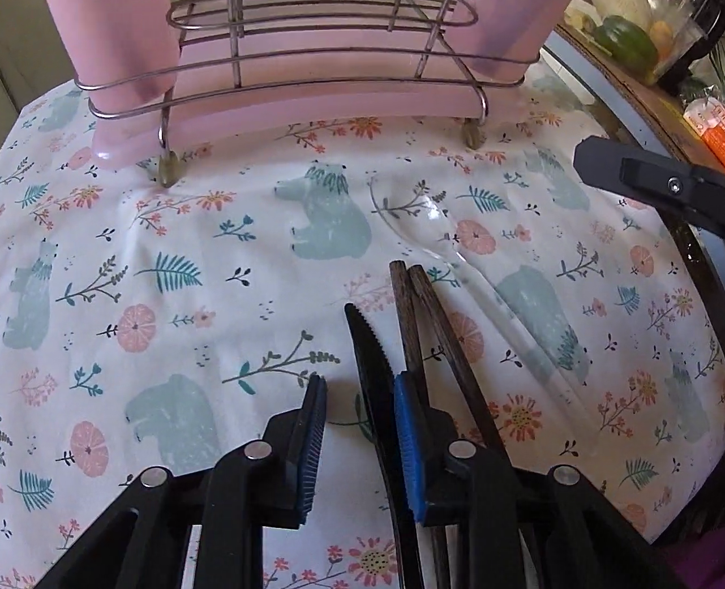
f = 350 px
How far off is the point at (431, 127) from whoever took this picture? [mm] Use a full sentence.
The point at (431, 127) is at a depth of 199 mm.
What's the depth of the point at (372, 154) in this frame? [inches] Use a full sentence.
Along the camera's viewing axis, the point at (372, 154) is 7.0 in out.
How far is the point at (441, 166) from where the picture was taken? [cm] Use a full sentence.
The point at (441, 166) has a depth from the camera of 18.4 cm.
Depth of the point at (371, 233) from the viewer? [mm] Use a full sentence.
Looking through the camera, the point at (371, 233) is about 158 mm away.
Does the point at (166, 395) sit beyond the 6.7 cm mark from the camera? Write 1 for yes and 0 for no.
1
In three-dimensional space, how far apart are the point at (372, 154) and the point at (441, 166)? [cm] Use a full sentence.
The estimated distance from the point at (441, 166) to the point at (372, 154) is 4.0 cm.
